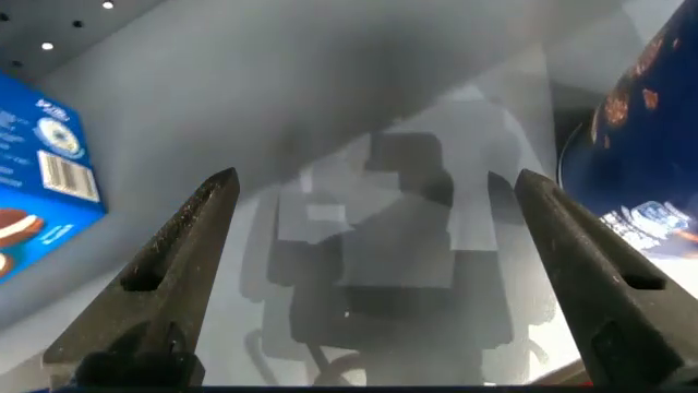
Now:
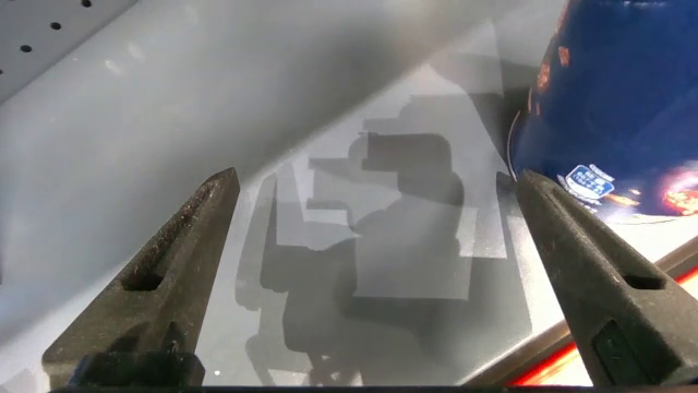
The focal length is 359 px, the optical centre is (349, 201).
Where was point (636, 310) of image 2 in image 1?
on the gripper
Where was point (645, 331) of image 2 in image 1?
on the gripper
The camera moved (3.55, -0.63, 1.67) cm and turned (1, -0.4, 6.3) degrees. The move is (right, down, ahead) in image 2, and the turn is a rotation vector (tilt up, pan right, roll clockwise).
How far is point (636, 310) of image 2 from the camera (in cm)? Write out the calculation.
In image 1: it moves with the camera, so can't triangulate
Depth by eye ~ 7.0 cm
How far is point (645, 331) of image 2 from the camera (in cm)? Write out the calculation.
In image 1: it moves with the camera, so can't triangulate
Depth by eye ~ 6.8 cm
